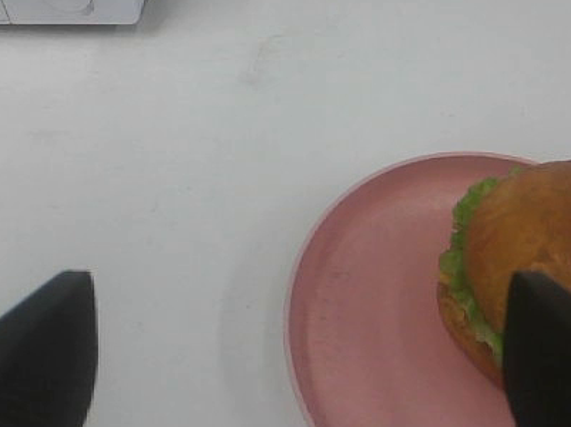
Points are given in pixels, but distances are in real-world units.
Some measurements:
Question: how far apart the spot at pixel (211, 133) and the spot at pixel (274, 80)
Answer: 2.5 in.

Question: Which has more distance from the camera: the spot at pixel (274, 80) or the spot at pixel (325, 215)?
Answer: The spot at pixel (274, 80).

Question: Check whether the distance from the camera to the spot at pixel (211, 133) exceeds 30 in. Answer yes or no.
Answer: No.

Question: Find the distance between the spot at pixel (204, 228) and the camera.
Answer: 16.8 in.

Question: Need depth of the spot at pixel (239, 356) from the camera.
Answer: 15.0 in.

